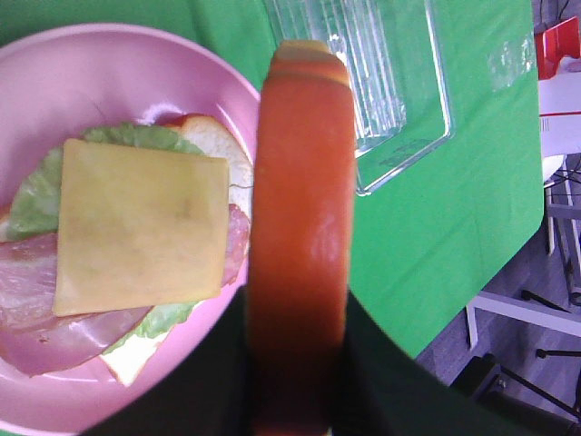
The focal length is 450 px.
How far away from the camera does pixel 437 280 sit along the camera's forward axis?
0.480 meters

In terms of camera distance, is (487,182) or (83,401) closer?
(83,401)

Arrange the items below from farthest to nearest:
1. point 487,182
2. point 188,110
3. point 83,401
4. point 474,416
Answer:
1. point 487,182
2. point 188,110
3. point 83,401
4. point 474,416

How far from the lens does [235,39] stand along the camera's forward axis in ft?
0.961

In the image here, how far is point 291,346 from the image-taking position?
0.085 meters

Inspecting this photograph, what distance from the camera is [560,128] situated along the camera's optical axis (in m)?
1.563

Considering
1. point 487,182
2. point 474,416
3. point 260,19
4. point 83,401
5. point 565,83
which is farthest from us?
point 565,83

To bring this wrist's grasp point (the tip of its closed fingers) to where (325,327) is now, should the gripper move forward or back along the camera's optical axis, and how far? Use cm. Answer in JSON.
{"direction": "back", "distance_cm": 3.5}

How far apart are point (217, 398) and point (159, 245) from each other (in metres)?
0.175

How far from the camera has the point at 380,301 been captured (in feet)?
1.370

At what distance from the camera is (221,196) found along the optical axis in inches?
10.09

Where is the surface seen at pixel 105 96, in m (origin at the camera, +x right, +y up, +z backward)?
(-0.095, 0.053, -0.234)

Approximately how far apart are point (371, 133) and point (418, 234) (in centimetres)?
12.4

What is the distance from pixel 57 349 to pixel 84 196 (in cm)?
7.1

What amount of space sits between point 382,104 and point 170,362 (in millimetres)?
270

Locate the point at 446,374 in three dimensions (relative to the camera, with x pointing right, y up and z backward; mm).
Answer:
(618, -694, -1776)

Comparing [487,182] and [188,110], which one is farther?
[487,182]

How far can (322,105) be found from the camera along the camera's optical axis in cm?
8.2

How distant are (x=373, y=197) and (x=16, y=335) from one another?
286mm

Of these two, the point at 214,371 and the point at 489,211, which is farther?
the point at 489,211

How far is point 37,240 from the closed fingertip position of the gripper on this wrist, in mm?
136

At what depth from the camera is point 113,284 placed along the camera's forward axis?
0.221 metres

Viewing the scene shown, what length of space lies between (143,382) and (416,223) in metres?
0.294

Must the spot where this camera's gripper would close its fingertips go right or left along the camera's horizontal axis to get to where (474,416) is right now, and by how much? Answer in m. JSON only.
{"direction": "right", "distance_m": 0.026}

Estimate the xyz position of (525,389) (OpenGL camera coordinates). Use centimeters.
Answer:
(121.8, -98.5, -233.1)

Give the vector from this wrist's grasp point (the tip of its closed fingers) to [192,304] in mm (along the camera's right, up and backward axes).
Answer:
(-55, -29, -136)

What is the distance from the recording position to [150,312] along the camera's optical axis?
0.238 metres
